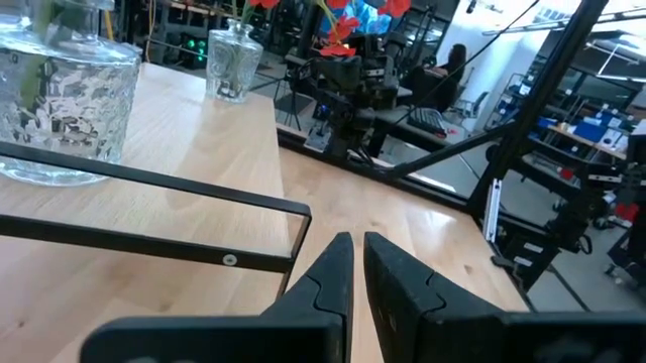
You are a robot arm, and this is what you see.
<question>Checking: how far is the spot at (102, 88) from my camera right now?</question>
<answer>17.8 cm.</answer>
<question>is the spot at (336, 62) closer than 100 cm to the camera
Yes or no?</question>
<answer>Yes.</answer>
<question>Is the spot at (598, 291) in front of the spot at (174, 249), as seen from the camera? Yes or no?</question>
<answer>No.</answer>
